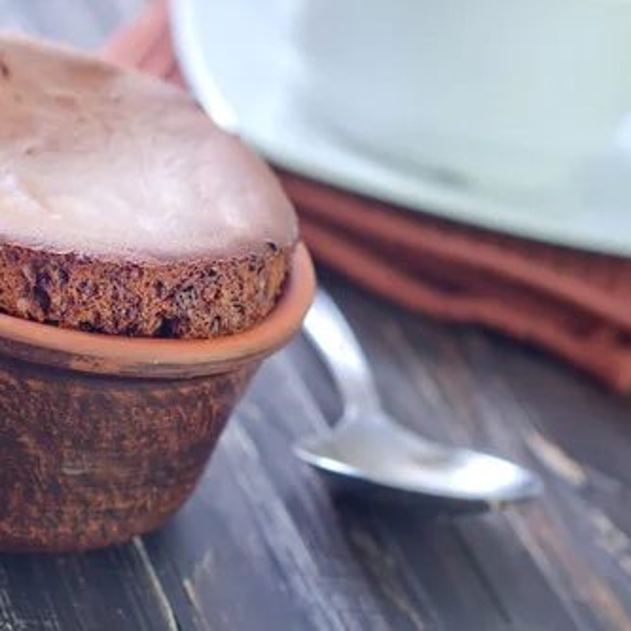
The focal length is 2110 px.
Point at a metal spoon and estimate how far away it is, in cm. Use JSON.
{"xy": [391, 444], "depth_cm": 39.3}
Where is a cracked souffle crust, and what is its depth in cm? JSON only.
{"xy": [36, 182], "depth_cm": 34.3}
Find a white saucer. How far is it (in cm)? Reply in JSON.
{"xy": [252, 105], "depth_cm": 47.6}
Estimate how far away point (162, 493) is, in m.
0.346
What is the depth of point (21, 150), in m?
0.351
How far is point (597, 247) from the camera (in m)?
0.464
